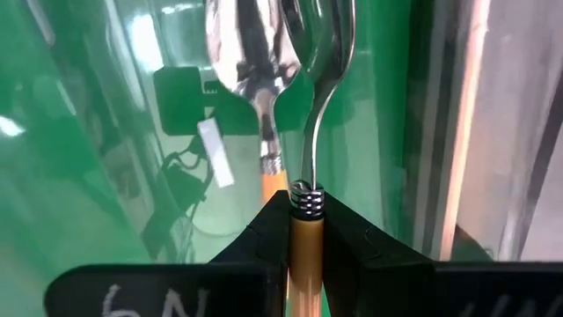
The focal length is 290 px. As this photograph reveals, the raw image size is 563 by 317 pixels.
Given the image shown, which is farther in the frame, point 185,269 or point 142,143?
point 142,143

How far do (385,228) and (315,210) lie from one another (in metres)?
0.120

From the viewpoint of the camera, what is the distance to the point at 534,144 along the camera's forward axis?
0.178 meters

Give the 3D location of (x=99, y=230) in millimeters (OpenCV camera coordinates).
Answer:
(-107, 44, 168)

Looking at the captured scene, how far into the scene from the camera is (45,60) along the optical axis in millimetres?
132

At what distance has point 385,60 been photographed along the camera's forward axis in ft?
0.480

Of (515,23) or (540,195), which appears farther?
(540,195)

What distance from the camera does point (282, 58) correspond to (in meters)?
0.135

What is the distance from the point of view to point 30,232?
164mm

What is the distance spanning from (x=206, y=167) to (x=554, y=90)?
0.206m

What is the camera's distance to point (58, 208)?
0.526 ft

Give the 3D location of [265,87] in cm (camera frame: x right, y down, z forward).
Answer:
(-0.7, -3.3, 13.9)

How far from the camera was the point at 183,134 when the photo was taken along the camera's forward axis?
0.152m

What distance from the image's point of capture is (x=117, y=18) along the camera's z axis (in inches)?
5.07

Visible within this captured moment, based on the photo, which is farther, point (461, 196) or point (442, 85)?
point (461, 196)

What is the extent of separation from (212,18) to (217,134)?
0.056 metres

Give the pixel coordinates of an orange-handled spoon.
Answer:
(306, 132)

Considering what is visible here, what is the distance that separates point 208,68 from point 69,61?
6.4cm

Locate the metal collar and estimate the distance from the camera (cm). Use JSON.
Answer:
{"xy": [306, 202], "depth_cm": 8.5}
